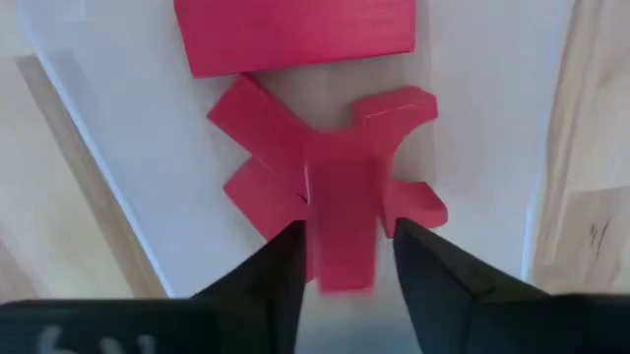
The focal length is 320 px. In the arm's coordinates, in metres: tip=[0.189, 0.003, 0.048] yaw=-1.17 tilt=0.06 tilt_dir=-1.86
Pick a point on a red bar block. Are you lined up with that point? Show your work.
Red bar block: at (343, 226)
Where the gripper would land: (347, 229)
Gap right in the picture ≈ -0.002 m
Gap up in the picture ≈ 0.001 m
Picture right, in the arm's axes = (cos(yaw), sin(yaw)) = (cos(-1.17), sin(-1.17)) = (0.390, -0.921)
Picture up, in the arm's axes = (-sin(yaw), cos(yaw)) = (0.921, 0.390)
Move = gap right × picture right + gap up × picture up = -0.002 × (0.390, -0.921) + 0.001 × (0.921, 0.390) = (0.000, 0.002) m
Goal = tip + move = (0.189, 0.003) + (0.000, 0.002) = (0.189, 0.005) m
Length of the move = √(0.000² + 0.002²) = 0.002 m
Lined up (within 0.02 m)? 0.002 < 0.02, so yes
